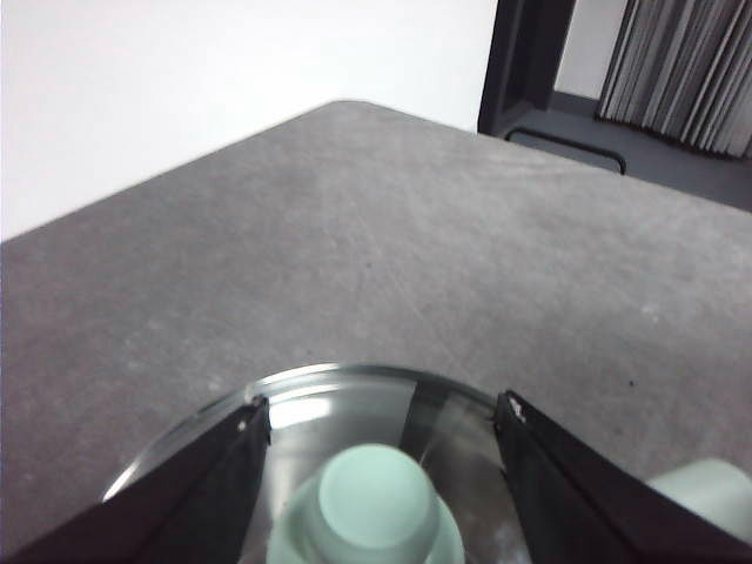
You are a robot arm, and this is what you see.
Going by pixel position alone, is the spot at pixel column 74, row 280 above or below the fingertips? above
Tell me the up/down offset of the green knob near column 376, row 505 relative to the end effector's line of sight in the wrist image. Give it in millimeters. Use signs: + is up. -18
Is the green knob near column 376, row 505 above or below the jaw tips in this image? below
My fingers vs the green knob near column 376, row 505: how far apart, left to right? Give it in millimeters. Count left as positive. 3
